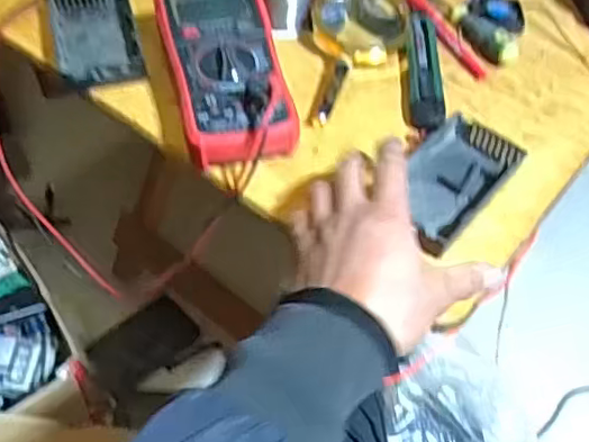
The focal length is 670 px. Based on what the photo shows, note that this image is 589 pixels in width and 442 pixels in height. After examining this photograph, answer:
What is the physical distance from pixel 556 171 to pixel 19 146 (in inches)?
39.46

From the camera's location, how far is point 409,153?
1.783ft

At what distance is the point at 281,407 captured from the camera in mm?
313

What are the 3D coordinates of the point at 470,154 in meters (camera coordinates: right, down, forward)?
(0.141, -0.053, 0.533)

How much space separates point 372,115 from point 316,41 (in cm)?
10.1

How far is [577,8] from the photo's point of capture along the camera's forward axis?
2.185ft

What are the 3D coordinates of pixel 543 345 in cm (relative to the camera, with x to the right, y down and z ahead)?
(49.6, 24.9, 131.0)

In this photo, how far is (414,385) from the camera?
0.90 metres

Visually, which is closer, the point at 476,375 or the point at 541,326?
the point at 476,375

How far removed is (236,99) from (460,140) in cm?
18.3

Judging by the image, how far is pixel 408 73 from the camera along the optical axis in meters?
0.60

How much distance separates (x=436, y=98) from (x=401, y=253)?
223 mm

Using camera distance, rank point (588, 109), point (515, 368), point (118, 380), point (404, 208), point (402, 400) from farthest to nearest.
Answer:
point (515, 368) → point (118, 380) → point (402, 400) → point (588, 109) → point (404, 208)

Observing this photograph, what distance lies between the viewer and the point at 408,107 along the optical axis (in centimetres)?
57.4

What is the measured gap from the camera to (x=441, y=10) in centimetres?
65.6

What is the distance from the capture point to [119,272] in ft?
3.53

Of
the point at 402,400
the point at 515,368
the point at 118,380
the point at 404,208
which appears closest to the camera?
the point at 404,208

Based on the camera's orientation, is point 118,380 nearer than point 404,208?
No

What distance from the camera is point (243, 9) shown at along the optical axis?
22.63 inches

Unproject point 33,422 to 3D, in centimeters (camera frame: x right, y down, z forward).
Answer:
(-24.2, 18.7, 63.9)

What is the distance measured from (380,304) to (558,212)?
3.480 feet

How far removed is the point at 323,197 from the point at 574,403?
0.73 meters
